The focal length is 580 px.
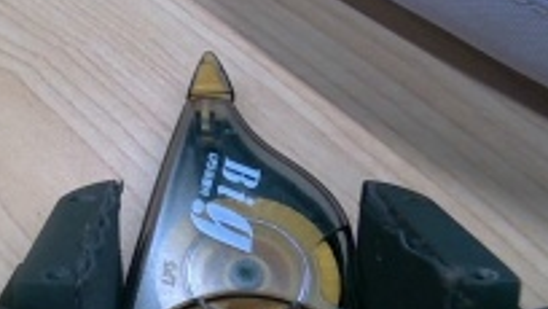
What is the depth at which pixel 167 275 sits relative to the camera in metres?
0.085

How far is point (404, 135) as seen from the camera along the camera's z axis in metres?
0.134

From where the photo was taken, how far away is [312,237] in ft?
0.308

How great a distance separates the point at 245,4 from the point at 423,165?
2.43 inches

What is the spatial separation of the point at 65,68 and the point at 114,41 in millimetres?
14

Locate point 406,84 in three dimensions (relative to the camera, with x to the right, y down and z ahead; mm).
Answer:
(30, -16, 143)

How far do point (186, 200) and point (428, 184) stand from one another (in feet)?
0.191

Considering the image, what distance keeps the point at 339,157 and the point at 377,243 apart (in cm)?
4.2

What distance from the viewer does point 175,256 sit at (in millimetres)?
87

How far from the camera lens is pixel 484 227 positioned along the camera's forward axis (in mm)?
123

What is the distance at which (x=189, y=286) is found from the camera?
8.5 cm

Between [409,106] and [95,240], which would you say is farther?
[409,106]

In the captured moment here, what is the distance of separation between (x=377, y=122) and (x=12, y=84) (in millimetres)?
84

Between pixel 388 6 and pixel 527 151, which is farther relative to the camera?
pixel 388 6

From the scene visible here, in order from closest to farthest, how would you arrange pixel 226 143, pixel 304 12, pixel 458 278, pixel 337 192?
pixel 458 278
pixel 226 143
pixel 337 192
pixel 304 12

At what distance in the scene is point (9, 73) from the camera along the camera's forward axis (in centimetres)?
13.2

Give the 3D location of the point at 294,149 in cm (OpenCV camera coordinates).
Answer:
(0.4, -0.1, 12.9)

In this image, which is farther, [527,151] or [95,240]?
[527,151]

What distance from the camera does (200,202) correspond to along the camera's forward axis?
0.092m

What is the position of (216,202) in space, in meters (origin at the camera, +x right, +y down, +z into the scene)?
(-0.009, 0.008, 0.093)

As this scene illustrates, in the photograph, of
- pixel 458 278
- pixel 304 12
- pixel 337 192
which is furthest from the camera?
pixel 304 12

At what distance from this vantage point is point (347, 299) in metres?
0.090
